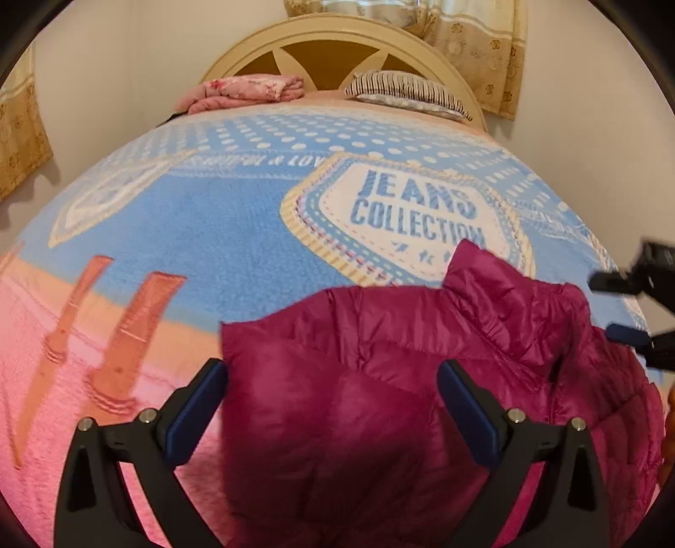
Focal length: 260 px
What is the distance between the camera and the point at (297, 335)?

14.2 cm.

Find a blue-and-pink fleece blanket. Give the pixel, then the depth in cm.

(211, 236), 24.8 cm

distance camera the magenta quilted puffer jacket @ (380, 401)

12.1 cm.

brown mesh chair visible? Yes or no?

No.

